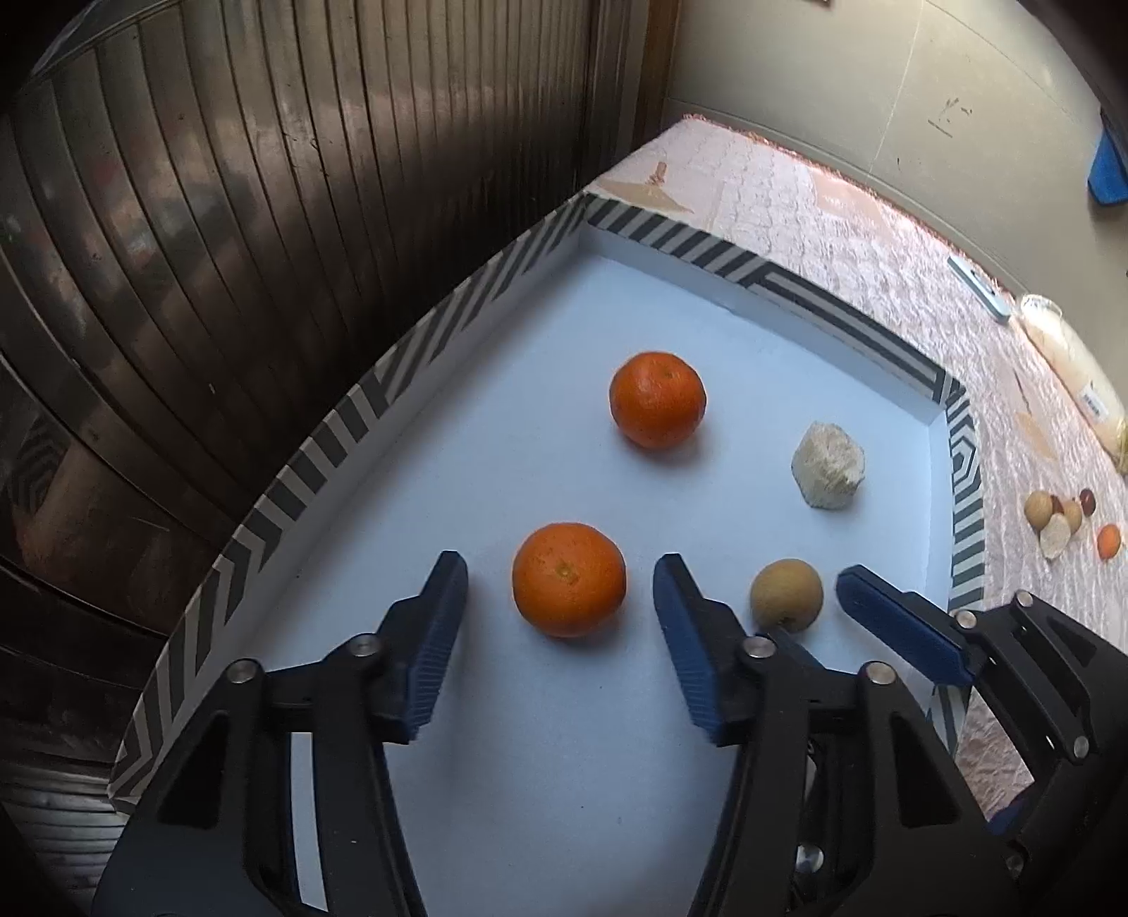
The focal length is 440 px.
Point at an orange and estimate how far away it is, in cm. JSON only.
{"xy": [569, 571], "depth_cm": 10.6}
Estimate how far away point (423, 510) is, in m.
0.139
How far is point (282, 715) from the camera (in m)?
0.062
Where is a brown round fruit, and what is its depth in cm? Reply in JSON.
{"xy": [789, 587], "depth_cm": 11.3}
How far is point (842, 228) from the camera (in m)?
0.289
